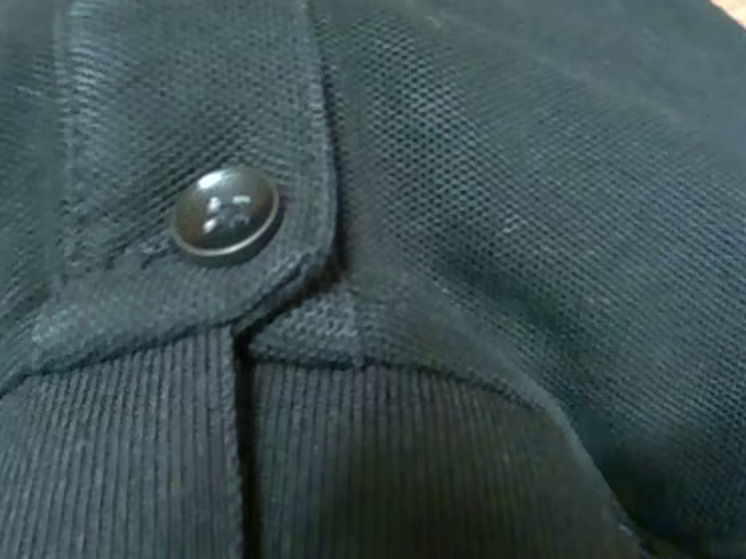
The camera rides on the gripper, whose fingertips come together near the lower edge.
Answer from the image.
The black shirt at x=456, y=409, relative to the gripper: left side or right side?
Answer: right
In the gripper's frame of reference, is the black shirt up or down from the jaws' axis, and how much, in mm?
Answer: up 33
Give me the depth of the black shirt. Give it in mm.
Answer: 69
